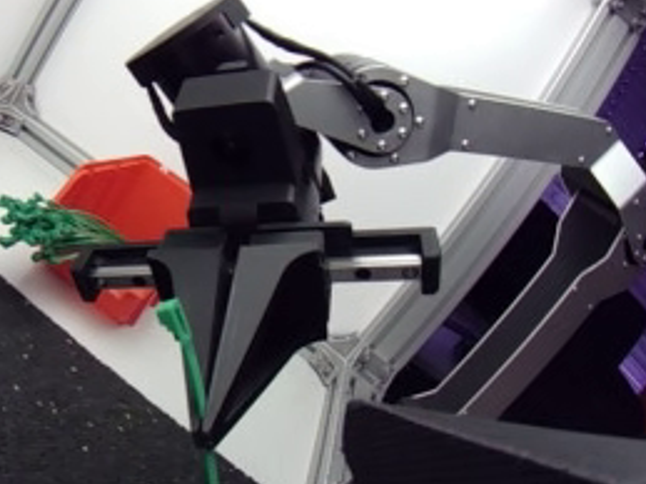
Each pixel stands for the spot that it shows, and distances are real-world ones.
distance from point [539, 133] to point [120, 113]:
696 millimeters.
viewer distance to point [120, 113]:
843 millimeters.
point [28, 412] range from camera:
374 millimeters.
